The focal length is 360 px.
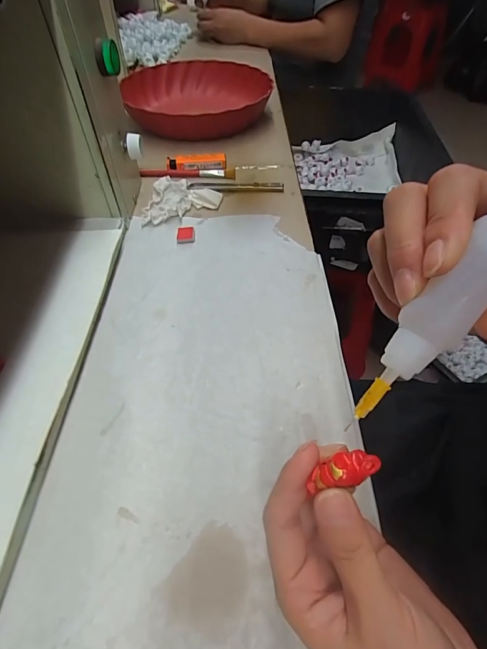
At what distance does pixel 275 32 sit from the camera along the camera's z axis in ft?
2.923

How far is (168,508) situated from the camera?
22.5 centimetres

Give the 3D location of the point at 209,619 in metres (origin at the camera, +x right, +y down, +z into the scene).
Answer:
(-0.018, 0.156, 0.189)

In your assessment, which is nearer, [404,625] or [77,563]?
[404,625]

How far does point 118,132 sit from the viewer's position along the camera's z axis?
1.272 feet

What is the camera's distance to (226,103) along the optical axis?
2.208 ft

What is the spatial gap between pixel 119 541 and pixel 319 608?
0.403 ft

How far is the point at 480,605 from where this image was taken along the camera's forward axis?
19.6 centimetres

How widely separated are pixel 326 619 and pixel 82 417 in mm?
195

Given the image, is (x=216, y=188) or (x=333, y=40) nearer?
(x=216, y=188)

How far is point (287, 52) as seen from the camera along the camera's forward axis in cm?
93.6

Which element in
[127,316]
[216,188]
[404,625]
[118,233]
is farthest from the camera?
[216,188]

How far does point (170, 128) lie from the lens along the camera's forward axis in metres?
0.536

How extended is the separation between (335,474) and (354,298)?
2.857 feet

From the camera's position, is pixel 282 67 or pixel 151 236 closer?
pixel 151 236

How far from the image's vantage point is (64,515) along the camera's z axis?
0.220 meters

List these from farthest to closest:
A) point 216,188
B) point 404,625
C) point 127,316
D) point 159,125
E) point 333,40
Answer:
point 333,40, point 159,125, point 216,188, point 127,316, point 404,625

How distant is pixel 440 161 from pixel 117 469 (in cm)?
90.0

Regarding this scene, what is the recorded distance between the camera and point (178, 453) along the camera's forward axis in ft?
0.803

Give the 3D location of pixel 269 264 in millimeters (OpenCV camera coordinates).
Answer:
(27, -62, 369)

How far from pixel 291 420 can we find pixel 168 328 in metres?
0.134

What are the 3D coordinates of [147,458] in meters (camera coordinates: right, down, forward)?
(-0.065, 0.091, 0.242)

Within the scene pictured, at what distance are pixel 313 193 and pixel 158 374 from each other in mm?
435
